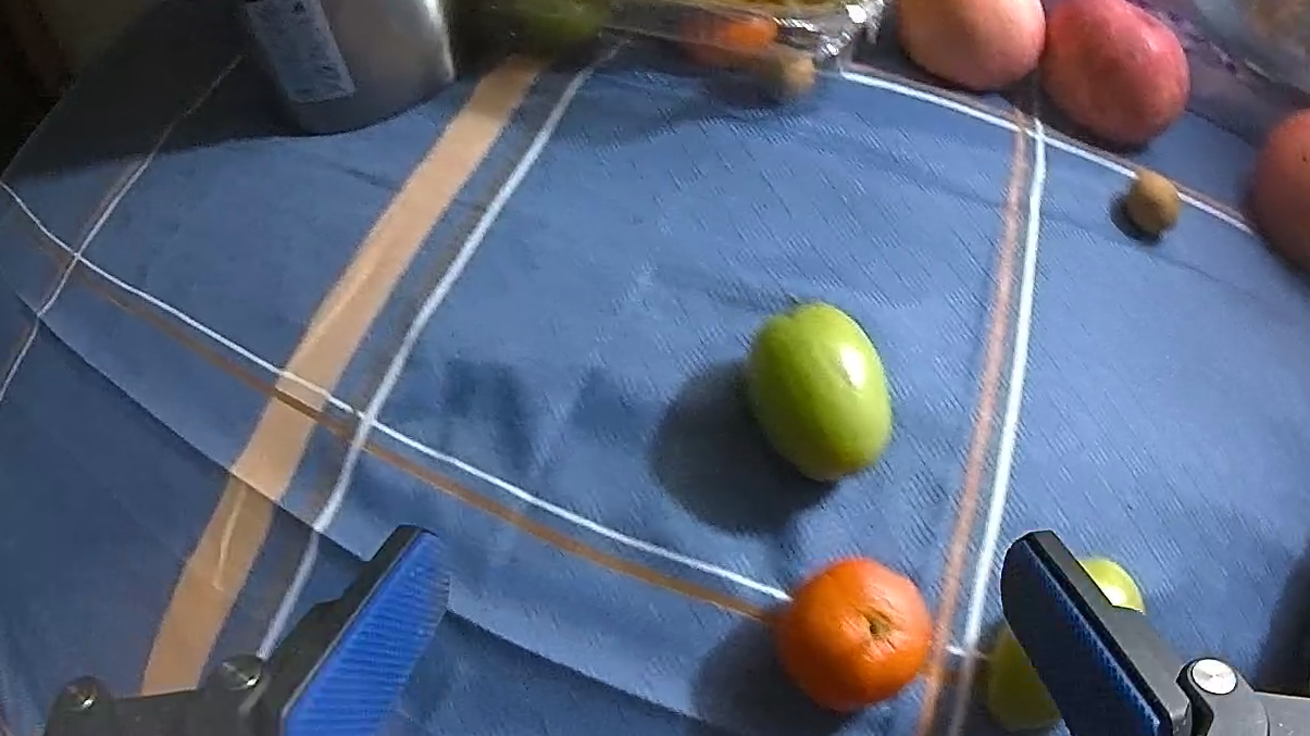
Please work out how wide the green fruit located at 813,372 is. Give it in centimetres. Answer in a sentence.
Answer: The green fruit located at 813,372 is approximately 3.8 centimetres in width.
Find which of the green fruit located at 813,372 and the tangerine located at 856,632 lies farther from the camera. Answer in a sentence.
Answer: As for the green fruit located at 813,372 and the tangerine located at 856,632, the farther away is the green fruit.
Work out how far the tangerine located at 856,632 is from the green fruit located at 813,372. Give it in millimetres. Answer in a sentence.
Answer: The 3D distance between the tangerine located at 856,632 and the green fruit located at 813,372 comes to 68 millimetres.
